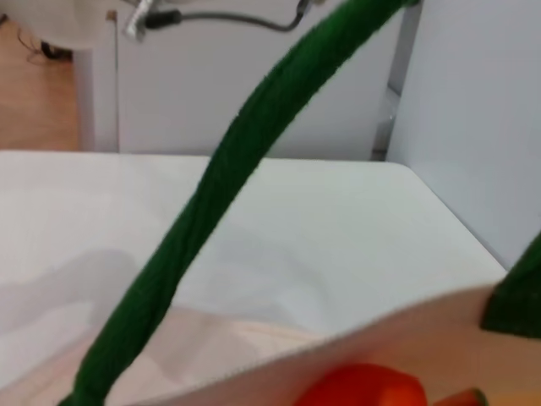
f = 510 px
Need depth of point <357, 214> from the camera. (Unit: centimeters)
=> Approx. 59.8 cm.
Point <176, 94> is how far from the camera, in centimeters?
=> Approx. 69.7 cm.
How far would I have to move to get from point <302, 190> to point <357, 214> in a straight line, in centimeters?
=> Approx. 7.6 cm.
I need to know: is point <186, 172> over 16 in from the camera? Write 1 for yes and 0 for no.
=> 1
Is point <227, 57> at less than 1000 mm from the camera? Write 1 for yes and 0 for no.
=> 1
